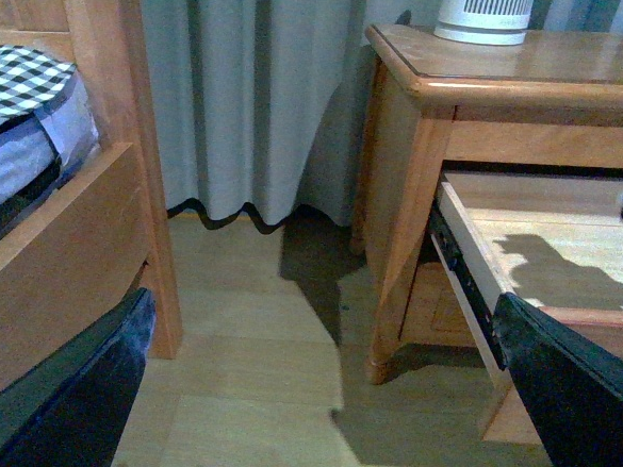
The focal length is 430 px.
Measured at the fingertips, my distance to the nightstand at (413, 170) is 40.2 centimeters.
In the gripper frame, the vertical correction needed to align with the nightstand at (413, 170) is 12.2 centimeters down.
